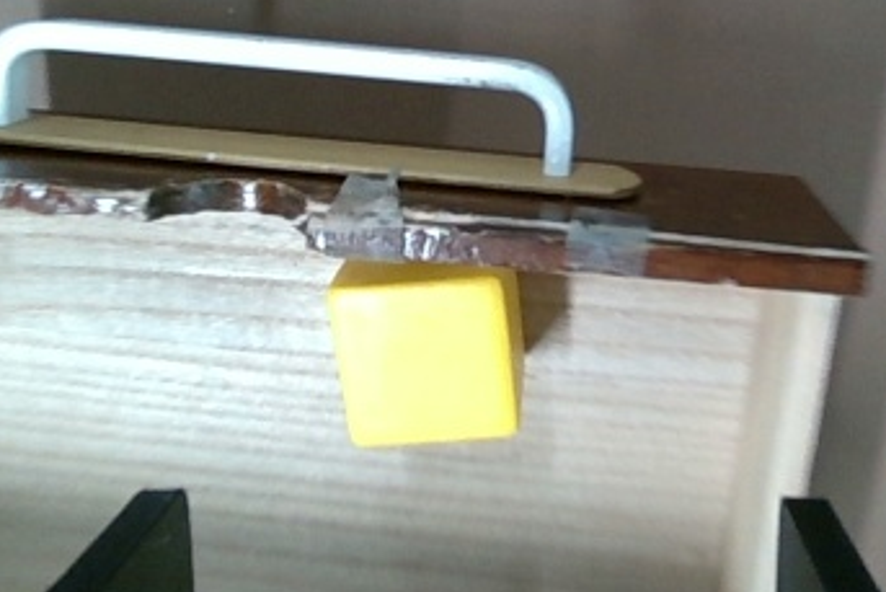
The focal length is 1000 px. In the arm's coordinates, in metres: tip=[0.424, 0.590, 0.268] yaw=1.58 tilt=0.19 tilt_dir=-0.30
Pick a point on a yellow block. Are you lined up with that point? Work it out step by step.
Yellow block: pixel (430, 339)
Where the gripper would land: (564, 109)
Offset right in the image ≈ -0.029 m
Offset up in the image ≈ -0.021 m
Image right, in the arm's axes = (cos(yaw), sin(yaw)) = (cos(1.58), sin(1.58)) = (-0.009, 1.000)
Image up, in the arm's axes = (-sin(yaw), cos(yaw)) = (-1.000, -0.009)
Move = offset right × image right + offset up × image up = -0.029 × (-0.009, 1.000) + (-0.021) × (-1.000, -0.009) = (0.021, -0.029) m
New position = tip + move = (0.424, 0.590) + (0.021, -0.029) = (0.445, 0.561) m
Distance to move = √(0.021² + (-0.029)²) = 0.036 m
Lined up (within 0.02 m)? 0.036 ≥ 0.02, so no
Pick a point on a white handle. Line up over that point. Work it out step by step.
White handle: pixel (16, 42)
Where the gripper would land: (564, 109)
Offset right in the image ≈ -0.143 m
Offset up in the image ≈ 0.055 m
Image right, in the arm's axes = (cos(yaw), sin(yaw)) = (cos(1.58), sin(1.58)) = (-0.009, 1.000)
Image up, in the arm's axes = (-sin(yaw), cos(yaw)) = (-1.000, -0.009)
Move = offset right × image right + offset up × image up = -0.143 × (-0.009, 1.000) + 0.055 × (-1.000, -0.009) = (-0.054, -0.143) m
New position = tip + move = (0.424, 0.590) + (-0.054, -0.143) = (0.370, 0.447) m
Distance to move = √((-0.054)² + (-0.143)²) = 0.153 m
Lined up before the move (within 0.02 m)? 0.153 ≥ 0.02, so no
